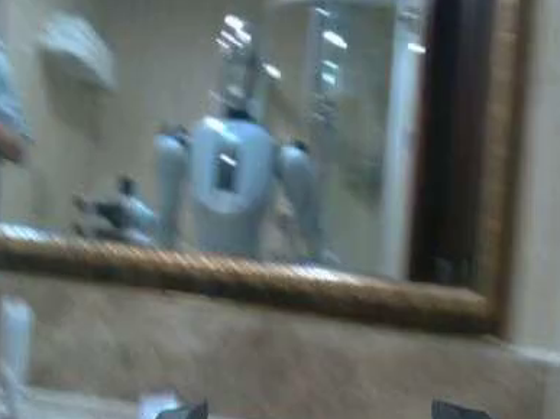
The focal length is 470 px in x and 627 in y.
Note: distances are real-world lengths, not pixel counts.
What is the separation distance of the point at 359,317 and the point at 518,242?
0.702ft

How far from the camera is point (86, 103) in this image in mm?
2511

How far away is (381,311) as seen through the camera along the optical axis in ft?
1.958

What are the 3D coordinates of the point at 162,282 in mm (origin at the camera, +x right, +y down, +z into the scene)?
(-166, 78, 667)

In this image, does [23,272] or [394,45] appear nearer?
[23,272]

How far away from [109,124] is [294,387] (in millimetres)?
2309

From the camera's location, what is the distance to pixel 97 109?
102.90 inches

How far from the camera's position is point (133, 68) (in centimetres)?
265.8

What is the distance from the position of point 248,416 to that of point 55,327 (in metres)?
0.304

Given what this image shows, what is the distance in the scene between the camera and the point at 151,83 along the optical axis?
2650 mm

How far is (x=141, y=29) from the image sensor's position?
2665mm

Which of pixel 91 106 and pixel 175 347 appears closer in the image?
pixel 175 347

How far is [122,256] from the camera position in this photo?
2.174 feet

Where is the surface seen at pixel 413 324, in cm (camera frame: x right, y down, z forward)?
(17.0, 11.1, 59.4)

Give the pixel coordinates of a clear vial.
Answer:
(13,360)

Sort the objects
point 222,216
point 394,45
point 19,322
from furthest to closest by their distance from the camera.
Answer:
point 394,45 → point 222,216 → point 19,322

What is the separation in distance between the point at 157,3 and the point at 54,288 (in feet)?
7.239

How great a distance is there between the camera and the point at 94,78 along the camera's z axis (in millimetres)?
2356
